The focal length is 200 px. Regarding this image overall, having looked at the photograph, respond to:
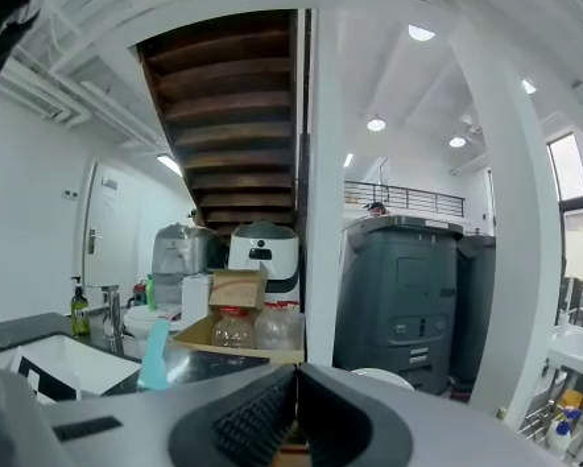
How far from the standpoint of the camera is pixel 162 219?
3376 mm

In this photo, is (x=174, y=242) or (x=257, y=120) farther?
(x=257, y=120)

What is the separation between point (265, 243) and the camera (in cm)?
138.8

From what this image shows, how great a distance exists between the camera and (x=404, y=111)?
516.5 centimetres

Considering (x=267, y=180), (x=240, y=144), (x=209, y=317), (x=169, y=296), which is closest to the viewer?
(x=209, y=317)

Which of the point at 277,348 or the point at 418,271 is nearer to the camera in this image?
the point at 418,271

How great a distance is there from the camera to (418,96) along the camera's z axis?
4.439 m

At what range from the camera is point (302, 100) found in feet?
6.353

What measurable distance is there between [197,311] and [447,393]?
5.324 feet

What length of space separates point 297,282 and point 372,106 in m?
5.919

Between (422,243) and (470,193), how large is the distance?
25.955 feet

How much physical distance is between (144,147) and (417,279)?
3.420 m

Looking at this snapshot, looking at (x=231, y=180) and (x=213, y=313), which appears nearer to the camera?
(x=213, y=313)

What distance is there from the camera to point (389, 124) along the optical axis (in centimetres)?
592.1

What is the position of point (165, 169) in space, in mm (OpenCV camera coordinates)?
(-2313, -1240, 3372)

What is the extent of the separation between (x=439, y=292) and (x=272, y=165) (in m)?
1.802

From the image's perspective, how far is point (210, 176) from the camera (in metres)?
2.205

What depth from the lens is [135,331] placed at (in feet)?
3.216

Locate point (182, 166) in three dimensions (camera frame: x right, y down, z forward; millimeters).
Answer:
(-1152, -735, 1992)

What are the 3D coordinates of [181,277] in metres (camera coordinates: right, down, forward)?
(-0.911, 0.339, 1.502)

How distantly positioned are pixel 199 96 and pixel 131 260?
2.464 m

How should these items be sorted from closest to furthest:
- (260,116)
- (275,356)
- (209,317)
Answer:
(275,356) < (209,317) < (260,116)

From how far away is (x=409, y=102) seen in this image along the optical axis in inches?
186.92
